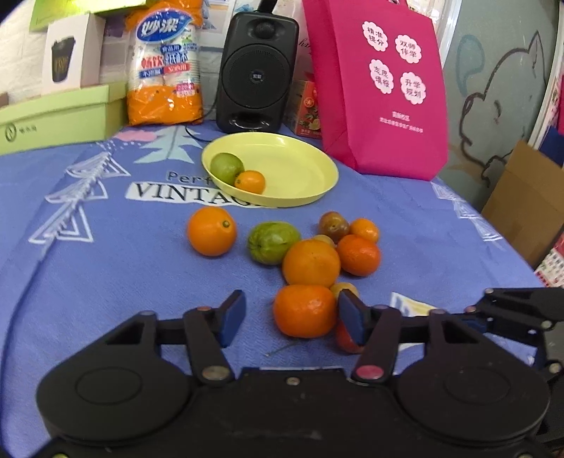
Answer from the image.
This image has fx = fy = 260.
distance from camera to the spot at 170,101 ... 0.422 m.
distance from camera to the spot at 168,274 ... 0.203 m.
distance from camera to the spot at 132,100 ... 0.391 m.
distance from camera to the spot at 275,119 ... 0.469 m.
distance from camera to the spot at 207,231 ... 0.209 m.
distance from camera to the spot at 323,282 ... 0.195 m.
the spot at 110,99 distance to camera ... 0.323 m.
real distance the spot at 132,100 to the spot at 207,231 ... 0.387 m.
